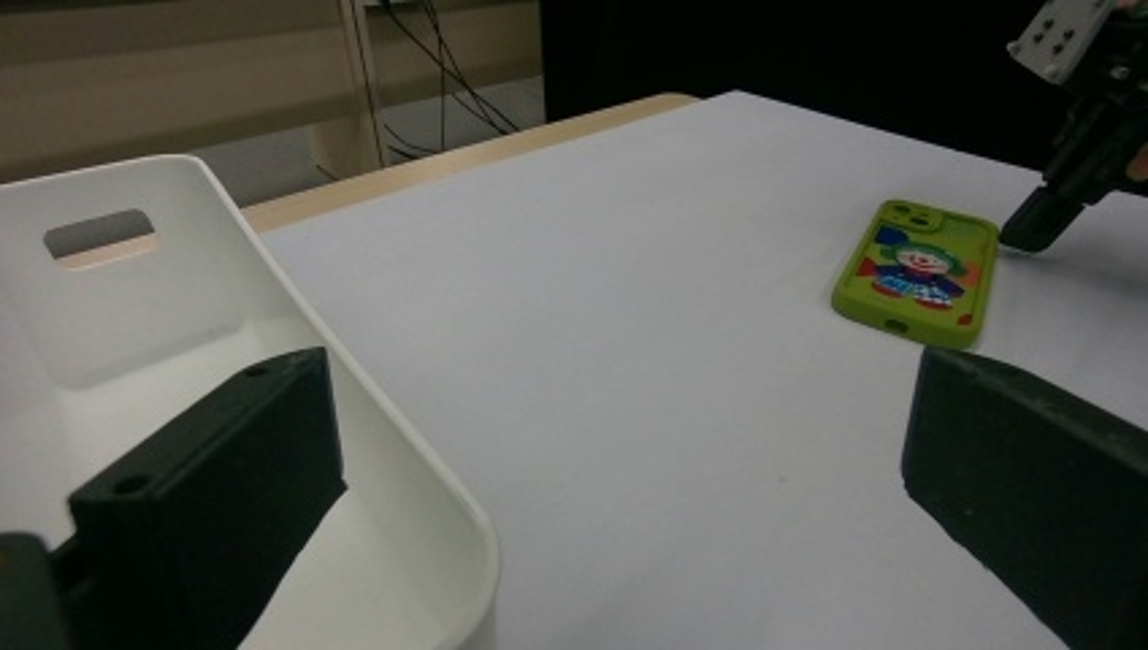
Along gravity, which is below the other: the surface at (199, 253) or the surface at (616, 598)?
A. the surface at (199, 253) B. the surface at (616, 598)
B
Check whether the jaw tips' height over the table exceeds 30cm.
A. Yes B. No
B
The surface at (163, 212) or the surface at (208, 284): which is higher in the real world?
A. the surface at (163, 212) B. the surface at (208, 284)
A
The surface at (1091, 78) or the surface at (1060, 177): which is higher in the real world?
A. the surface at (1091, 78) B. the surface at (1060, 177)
A
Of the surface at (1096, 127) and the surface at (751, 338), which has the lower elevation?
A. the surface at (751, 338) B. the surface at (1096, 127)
A
